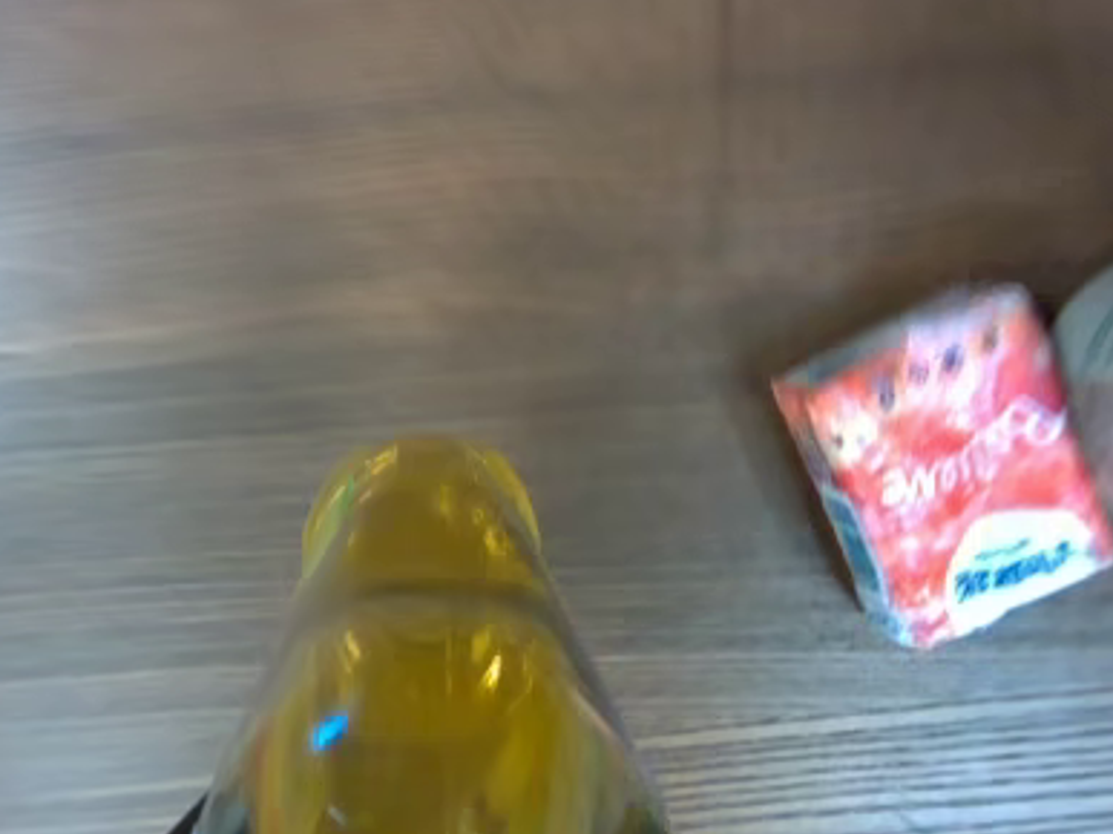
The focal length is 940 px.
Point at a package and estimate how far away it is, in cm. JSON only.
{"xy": [921, 409], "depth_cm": 21.5}
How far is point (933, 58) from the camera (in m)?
0.22
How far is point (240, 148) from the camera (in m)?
0.23
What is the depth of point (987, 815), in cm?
26.9
